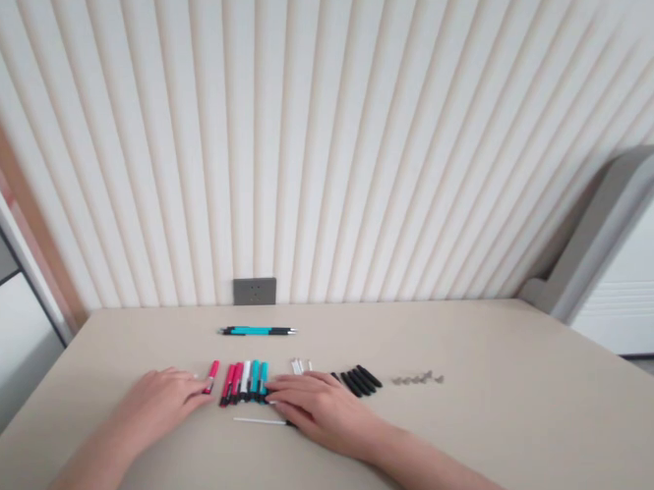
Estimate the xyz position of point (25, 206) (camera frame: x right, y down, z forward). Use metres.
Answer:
(-0.483, -0.086, 0.408)

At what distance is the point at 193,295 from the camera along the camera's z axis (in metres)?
0.591

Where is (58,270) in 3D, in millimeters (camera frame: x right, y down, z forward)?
(-493, 60, 477)

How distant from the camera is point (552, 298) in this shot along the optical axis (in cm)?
77.0

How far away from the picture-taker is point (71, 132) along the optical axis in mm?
376

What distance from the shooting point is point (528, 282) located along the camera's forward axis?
82.3 cm

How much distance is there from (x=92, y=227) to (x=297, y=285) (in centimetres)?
41.5

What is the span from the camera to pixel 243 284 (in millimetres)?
603

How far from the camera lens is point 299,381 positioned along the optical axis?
0.417 m

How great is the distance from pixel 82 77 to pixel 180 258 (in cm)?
37.2

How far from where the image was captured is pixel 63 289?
50.1 centimetres

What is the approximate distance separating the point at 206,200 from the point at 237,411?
16.32 inches

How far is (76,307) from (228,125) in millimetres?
558

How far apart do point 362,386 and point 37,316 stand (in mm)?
712

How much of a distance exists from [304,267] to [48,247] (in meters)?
0.476

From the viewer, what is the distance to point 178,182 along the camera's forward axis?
459 mm

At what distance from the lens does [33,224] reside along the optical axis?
0.423 metres

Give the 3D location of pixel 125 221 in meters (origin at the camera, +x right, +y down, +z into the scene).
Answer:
(-0.337, -0.055, 0.467)
